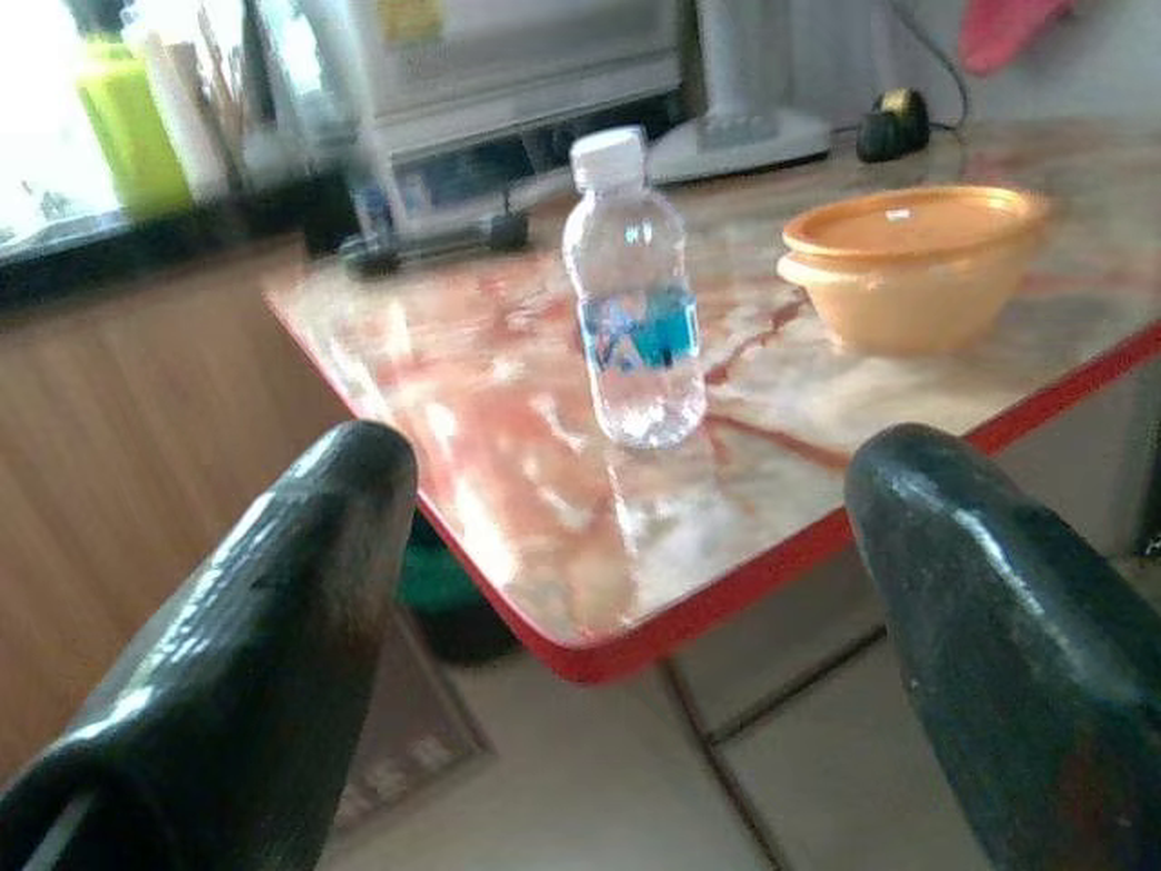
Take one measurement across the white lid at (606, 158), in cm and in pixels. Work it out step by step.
Real size ~ 3.1 cm
Edges: (571, 165), (644, 151)
Apparent size = sqrt((644 - 571)**2 + (165 - 151)**2) = 74 px
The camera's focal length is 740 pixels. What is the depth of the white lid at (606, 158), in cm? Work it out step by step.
Distance from the camera = focal length * real size / apparent size = 740 * 3.1 / 74 = 31.0 cm
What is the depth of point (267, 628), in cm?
6.2
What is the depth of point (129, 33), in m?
0.90
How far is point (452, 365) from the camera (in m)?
0.49
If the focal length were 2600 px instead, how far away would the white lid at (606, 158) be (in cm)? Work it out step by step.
Distance from the camera = focal length * real size / apparent size = 2600 * 3.1 / 74 = 108.9 cm
